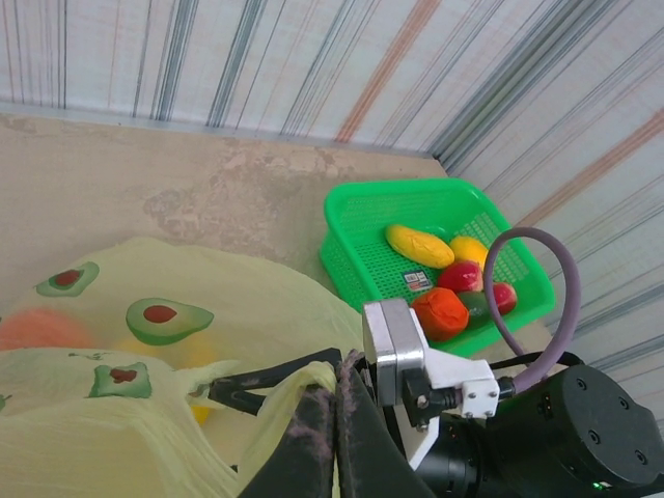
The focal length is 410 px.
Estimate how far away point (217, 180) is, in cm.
57.5
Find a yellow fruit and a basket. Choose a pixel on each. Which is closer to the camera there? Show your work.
Yellow fruit: pixel (422, 248), depth ≈ 64.0 cm
Basket: pixel (446, 208), depth ≈ 72.7 cm
Comparison: 64.0 < 72.7
Closer: yellow fruit
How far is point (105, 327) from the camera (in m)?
0.307
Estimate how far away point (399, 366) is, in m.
0.187
